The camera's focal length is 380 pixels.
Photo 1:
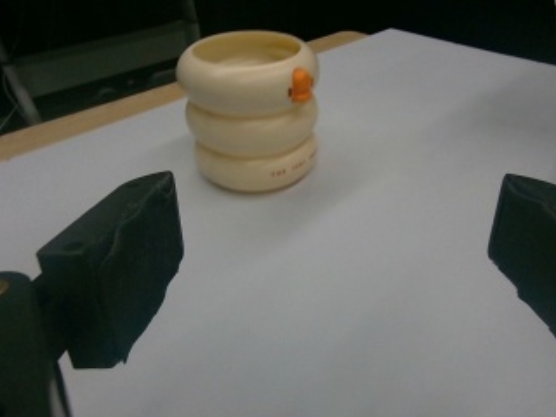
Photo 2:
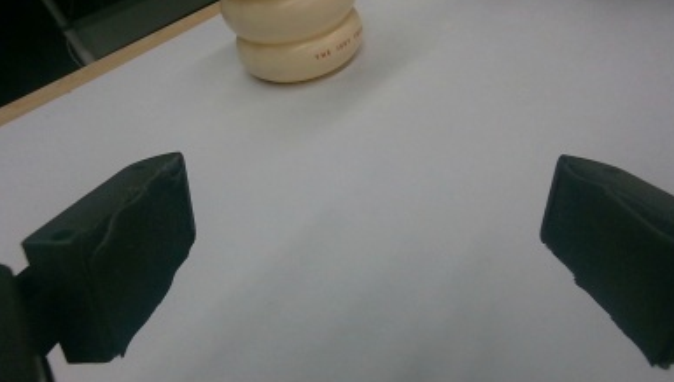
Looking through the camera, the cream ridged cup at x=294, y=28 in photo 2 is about 25.6 cm away.
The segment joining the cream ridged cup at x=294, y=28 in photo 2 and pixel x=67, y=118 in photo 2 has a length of 21.5 cm.
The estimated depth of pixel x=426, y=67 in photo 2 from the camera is 27.9 cm.
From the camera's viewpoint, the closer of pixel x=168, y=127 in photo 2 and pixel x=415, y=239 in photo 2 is pixel x=415, y=239 in photo 2.
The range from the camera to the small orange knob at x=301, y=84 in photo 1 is 25.0 cm.
